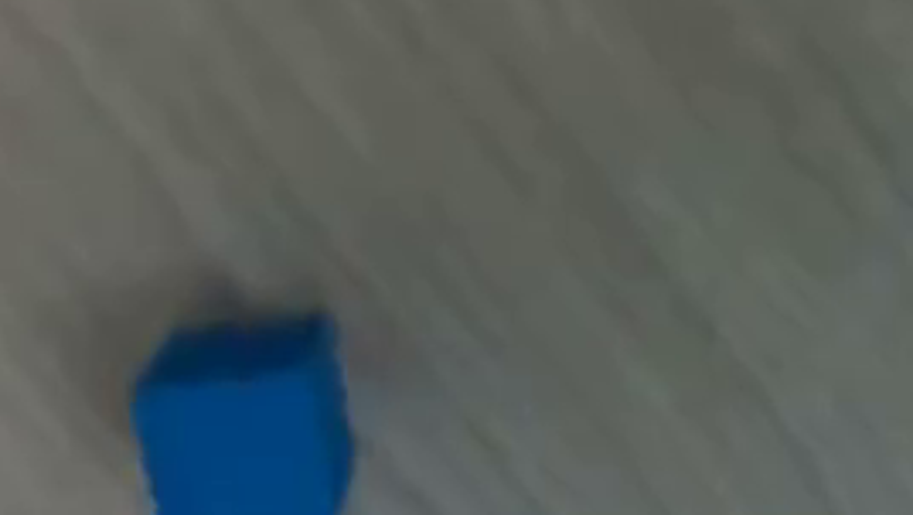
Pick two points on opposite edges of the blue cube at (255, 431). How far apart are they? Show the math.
Physical size: about 3.0 cm
Edge pixels: (141, 448), (347, 418)
Size in pixels = sqrt((347 - 141)^2 + (448 - 418)^2) = 208 px
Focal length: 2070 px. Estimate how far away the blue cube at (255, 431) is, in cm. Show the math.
Depth = focal length * physical size / size in pixels = 2070 * 3.0 / 208 = 29.9 cm
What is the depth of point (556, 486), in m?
0.322
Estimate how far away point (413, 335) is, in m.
0.316
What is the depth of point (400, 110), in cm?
30.7
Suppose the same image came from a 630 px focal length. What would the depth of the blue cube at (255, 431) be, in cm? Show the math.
Depth = focal length * physical size / size in pixels = 630 * 3.0 / 208 = 9.1 cm
